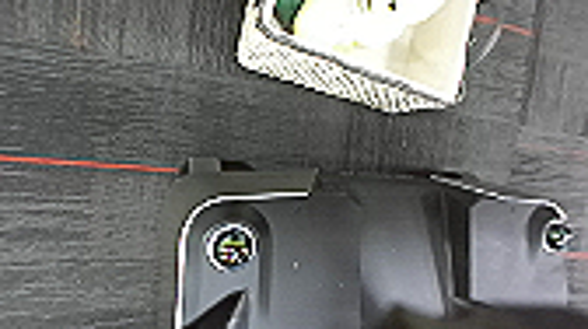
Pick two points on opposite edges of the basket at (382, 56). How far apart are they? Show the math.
Actual span ~ 40.6 cm
Edges: (239, 56), (463, 56)
Span in pixels = 463 - 239 = 224 px
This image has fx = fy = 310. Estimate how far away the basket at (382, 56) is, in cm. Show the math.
Depth = focal length * actual span / span in pixels = 310 * 40.6 / 224 = 56.2 cm
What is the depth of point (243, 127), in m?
0.619
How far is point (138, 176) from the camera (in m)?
0.564
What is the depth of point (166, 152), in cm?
57.4
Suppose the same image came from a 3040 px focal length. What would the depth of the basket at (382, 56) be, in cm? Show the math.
Depth = focal length * actual span / span in pixels = 3040 * 40.6 / 224 = 551.0 cm
